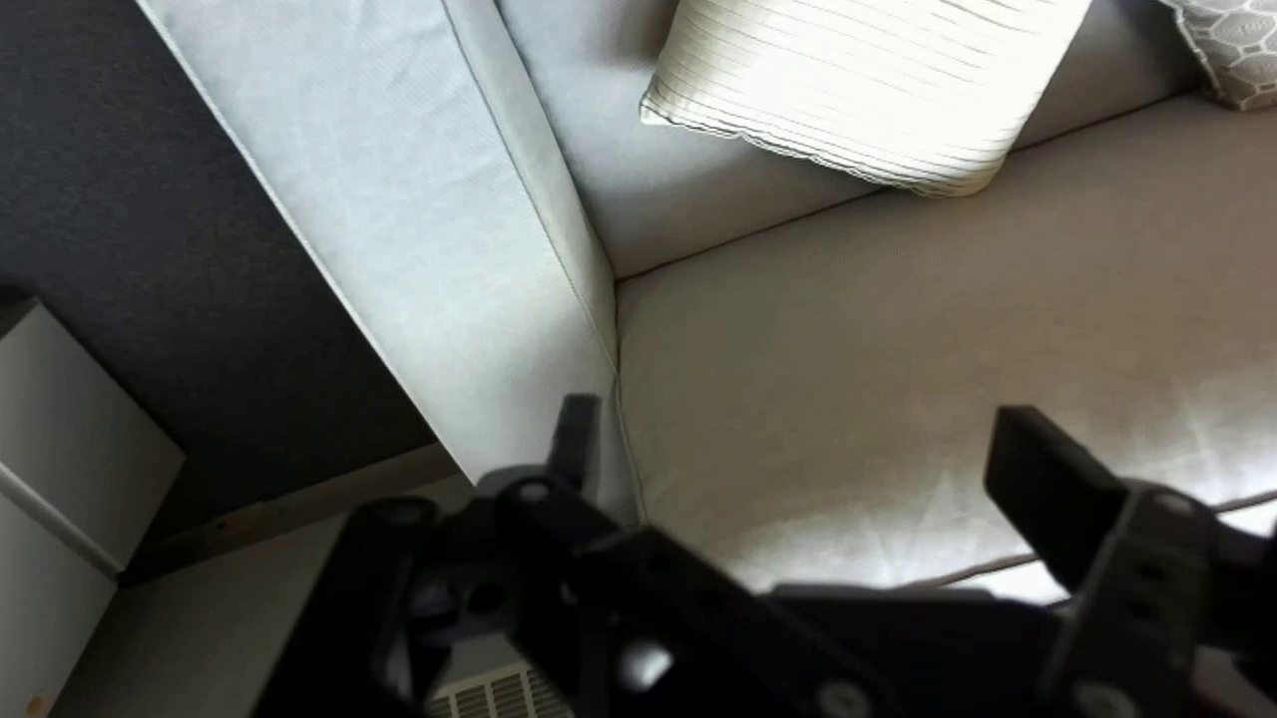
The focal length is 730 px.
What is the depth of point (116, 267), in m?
1.24
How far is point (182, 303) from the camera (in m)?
1.29
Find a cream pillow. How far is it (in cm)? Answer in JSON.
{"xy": [868, 90], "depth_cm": 67.7}
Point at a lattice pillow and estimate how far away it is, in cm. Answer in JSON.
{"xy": [1237, 44], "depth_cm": 72.6}
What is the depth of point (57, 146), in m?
1.11
